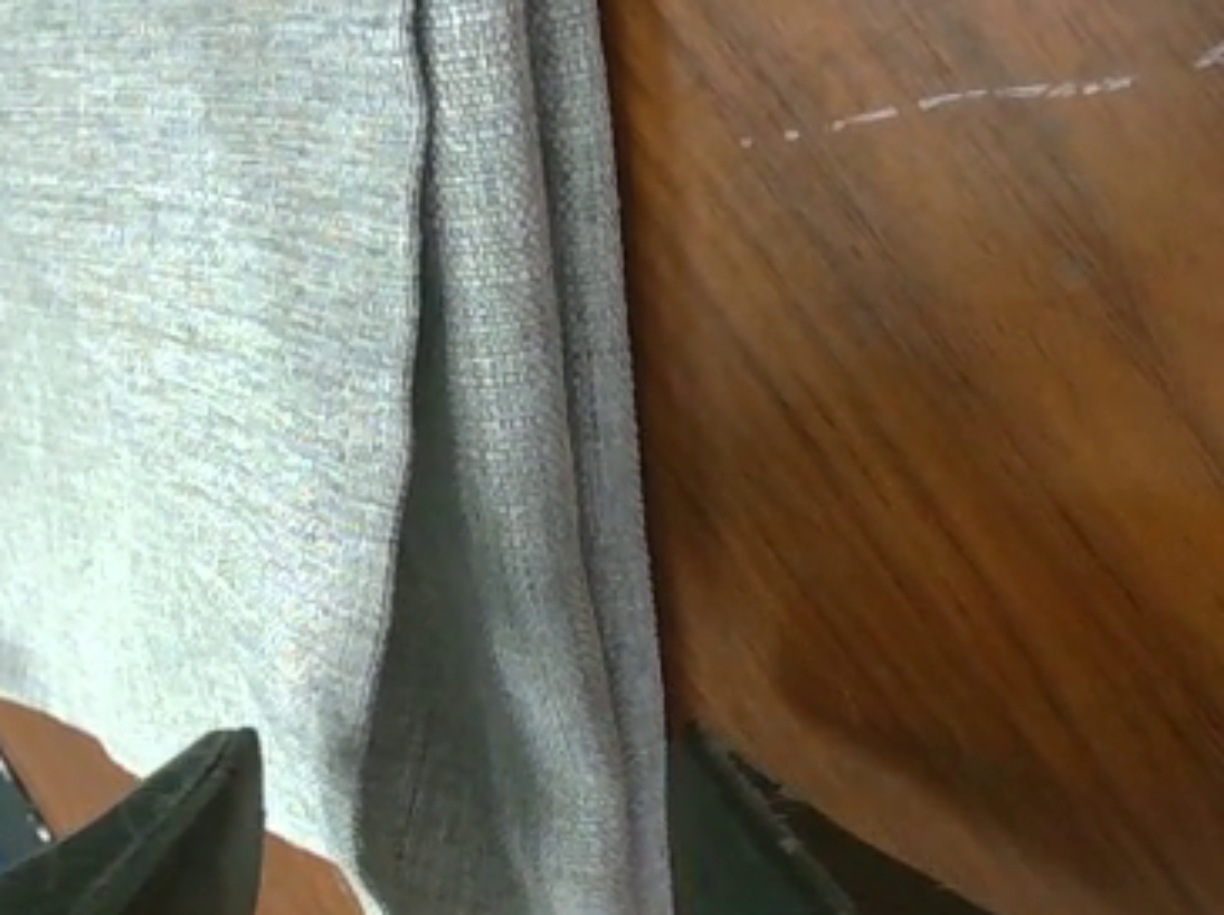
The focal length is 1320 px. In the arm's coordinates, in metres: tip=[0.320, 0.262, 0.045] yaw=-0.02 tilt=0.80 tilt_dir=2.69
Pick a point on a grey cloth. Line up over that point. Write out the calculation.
Grey cloth: at (182, 108)
Going straight down, the gripper lands at: (549, 695)
Offset right in the image ≈ -0.070 m
Offset up in the image ≈ 0.057 m
Image right, in the arm's axes = (cos(yaw), sin(yaw)) = (cos(-0.02), sin(-0.02)) = (1.000, -0.020)
Image up, in the arm's axes = (-sin(yaw), cos(yaw)) = (0.020, 1.000)
Move = offset right × image right + offset up × image up = -0.070 × (1.000, -0.020) + 0.057 × (0.020, 1.000) = (-0.069, 0.058) m
Target = tip + move = (0.320, 0.262) + (-0.069, 0.058) = (0.251, 0.320) m
Distance to move = √((-0.069)² + 0.058²) = 0.090 m
Lined up before the move (within 0.02 m)? 0.090 ≥ 0.02, so no
